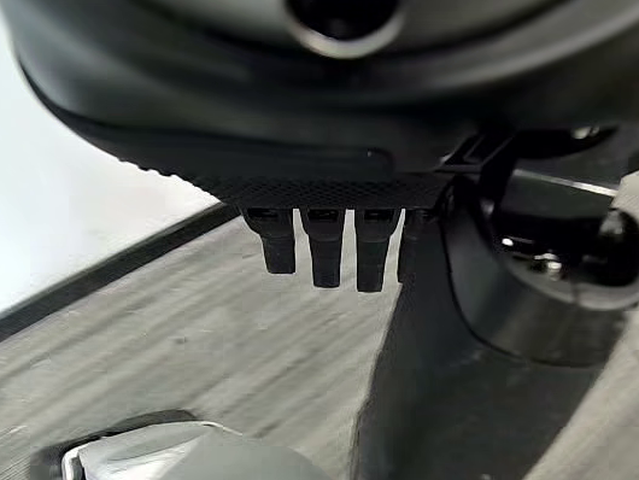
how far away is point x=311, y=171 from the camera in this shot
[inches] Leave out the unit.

3

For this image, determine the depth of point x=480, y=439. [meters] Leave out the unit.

0.06

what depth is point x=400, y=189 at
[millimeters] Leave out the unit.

79

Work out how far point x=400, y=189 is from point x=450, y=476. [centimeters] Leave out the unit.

6

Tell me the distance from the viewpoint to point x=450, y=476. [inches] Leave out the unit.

3

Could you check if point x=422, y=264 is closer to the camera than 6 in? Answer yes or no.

Yes

